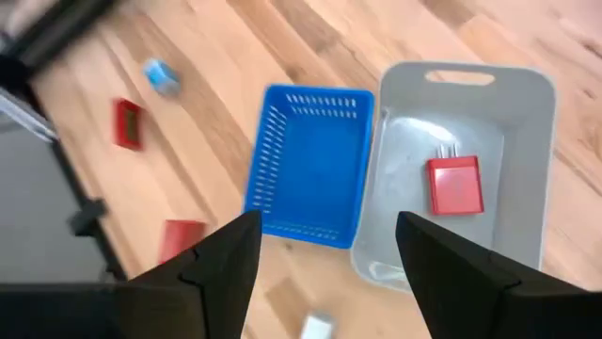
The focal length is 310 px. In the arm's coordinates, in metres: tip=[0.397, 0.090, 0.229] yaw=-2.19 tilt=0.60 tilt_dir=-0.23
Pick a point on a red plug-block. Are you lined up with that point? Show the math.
Red plug-block: at (455, 185)
Where the gripper would land, going straight down: (363, 228)
Offset right in the picture ≈ 0.088 m
Offset up in the picture ≈ 0.042 m
Picture right, in the arm's axes = (cos(yaw), sin(yaw)) = (cos(-2.19), sin(-2.19)) = (-0.580, -0.814)
Picture up, in the arm's axes = (-sin(yaw), cos(yaw)) = (0.814, -0.580)
Move = offset right × picture right + offset up × picture up = 0.088 × (-0.580, -0.814) + 0.042 × (0.814, -0.580) = (-0.017, -0.096) m
Target = tip + move = (0.397, 0.090) + (-0.017, -0.096) = (0.380, -0.006) m
Distance to move = √((-0.017)² + (-0.096)²) = 0.097 m
Lined up (within 0.02 m)? 0.097 ≥ 0.02, so no
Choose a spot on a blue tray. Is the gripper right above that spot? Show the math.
Blue tray: at (310, 165)
Where the gripper would land, going straight down: (363, 228)
Offset right in the picture ≈ -0.061 m
Offset up in the picture ≈ 0.073 m
Picture right, in the arm's axes = (cos(yaw), sin(yaw)) = (cos(-2.19), sin(-2.19)) = (-0.580, -0.814)
Picture up, in the arm's axes = (-sin(yaw), cos(yaw)) = (0.814, -0.580)
Move = offset right × picture right + offset up × picture up = -0.061 × (-0.580, -0.814) + 0.073 × (0.814, -0.580) = (0.095, 0.007) m
Target = tip + move = (0.397, 0.090) + (0.095, 0.007) = (0.492, 0.097) m
Distance to move = √(0.095² + 0.007²) = 0.095 m
Lined up (within 0.02 m)? 0.095 ≥ 0.02, so no
